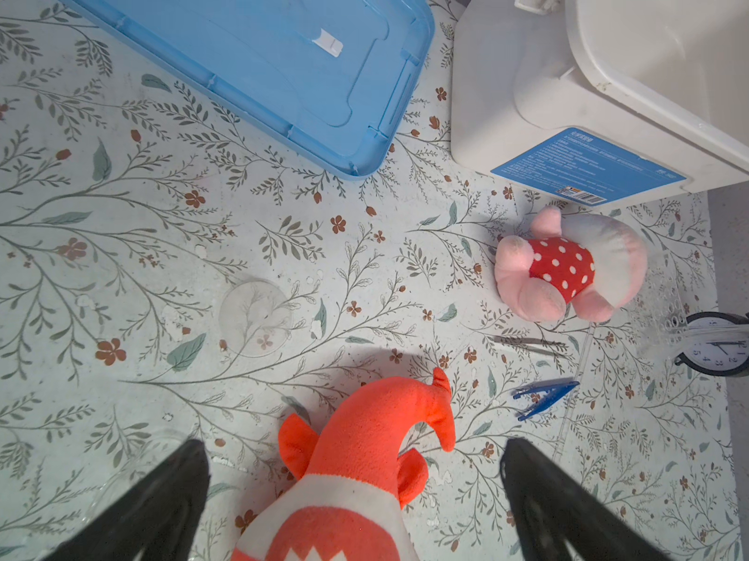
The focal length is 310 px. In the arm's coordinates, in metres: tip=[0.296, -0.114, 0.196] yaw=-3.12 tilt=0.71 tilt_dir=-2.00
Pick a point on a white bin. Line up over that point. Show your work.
White bin: pixel (581, 121)
Going straight down, the gripper lands at: (277, 376)
Offset right in the image ≈ 0.230 m
Offset up in the image ≈ 0.201 m
Image right, in the arm's axes = (cos(yaw), sin(yaw)) = (cos(-3.12), sin(-3.12)) = (-1.000, -0.022)
Image up, in the arm's axes = (-sin(yaw), cos(yaw)) = (0.022, -1.000)
Move = offset right × image right + offset up × image up = 0.230 × (-1.000, -0.022) + 0.201 × (0.022, -1.000) = (-0.226, -0.206) m
Goal = tip + move = (0.296, -0.114) + (-0.226, -0.206) = (0.070, -0.320) m
Distance to move = √((-0.226)² + (-0.206)²) = 0.306 m
Lined up already (within 0.02 m)? 0.306 ≥ 0.02, so no
